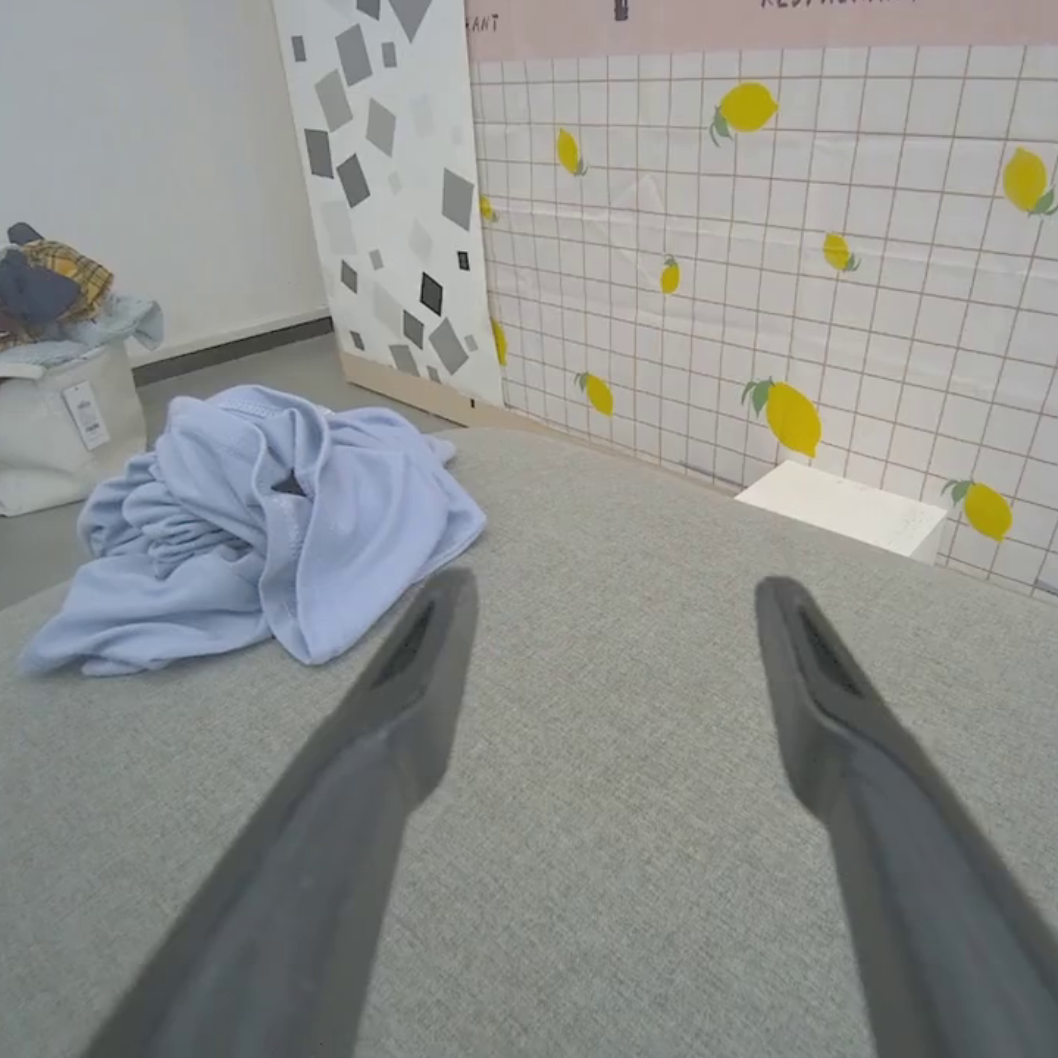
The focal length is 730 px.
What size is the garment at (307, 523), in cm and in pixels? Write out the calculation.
Actual size: about 22.1 cm
Edge pixels: (80, 536), (484, 514)
Size in the image = sqrt((484 - 80)^2 + (536 - 514)^2) = 405 px
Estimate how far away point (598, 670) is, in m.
0.316
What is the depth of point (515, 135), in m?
1.071
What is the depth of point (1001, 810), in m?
0.250
